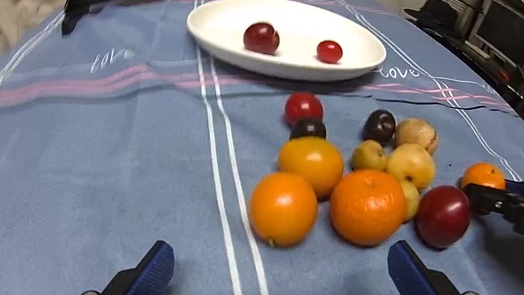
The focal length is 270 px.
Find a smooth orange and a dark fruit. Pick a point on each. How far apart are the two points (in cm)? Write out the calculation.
Smooth orange: at (369, 207), depth ≈ 13.6 cm
Dark fruit: at (379, 127), depth ≈ 21.2 cm
Difference across the image ≈ 6.4 cm
Depth difference = 21.2 − 13.6 = 7.6 cm
Total distance = √(difference across the image² + depth difference²) = √(6.4² + 7.6²) = 9.9 cm
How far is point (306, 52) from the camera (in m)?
0.317
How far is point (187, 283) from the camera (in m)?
0.123
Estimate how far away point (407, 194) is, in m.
0.162
